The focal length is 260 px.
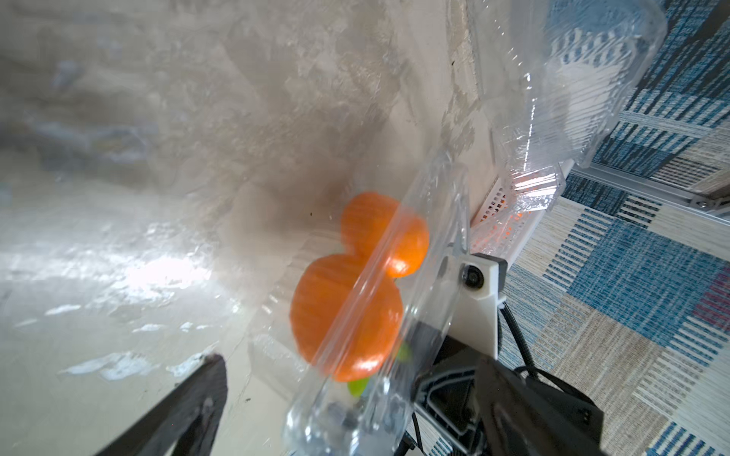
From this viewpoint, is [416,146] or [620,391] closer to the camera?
[416,146]

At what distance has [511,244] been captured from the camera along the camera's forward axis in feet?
1.677

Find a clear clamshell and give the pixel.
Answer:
[347, 418]

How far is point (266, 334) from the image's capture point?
208 millimetres

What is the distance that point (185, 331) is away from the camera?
0.150m

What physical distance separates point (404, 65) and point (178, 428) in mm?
207

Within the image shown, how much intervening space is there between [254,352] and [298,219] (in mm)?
116

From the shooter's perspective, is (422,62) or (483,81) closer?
(422,62)

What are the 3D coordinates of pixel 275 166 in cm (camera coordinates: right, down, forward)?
(-4.3, -2.8, 14.2)

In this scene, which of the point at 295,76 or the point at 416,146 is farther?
the point at 416,146

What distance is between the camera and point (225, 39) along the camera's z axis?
99 millimetres

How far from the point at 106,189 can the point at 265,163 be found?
0.208ft

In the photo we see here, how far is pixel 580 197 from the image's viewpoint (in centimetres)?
69.1

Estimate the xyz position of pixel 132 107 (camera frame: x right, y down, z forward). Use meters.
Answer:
(-0.077, -0.038, 0.089)

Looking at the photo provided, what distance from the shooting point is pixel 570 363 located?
25.33 inches

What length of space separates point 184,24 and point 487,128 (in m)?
0.377

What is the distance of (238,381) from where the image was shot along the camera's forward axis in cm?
21.1

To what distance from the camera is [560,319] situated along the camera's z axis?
0.668 metres
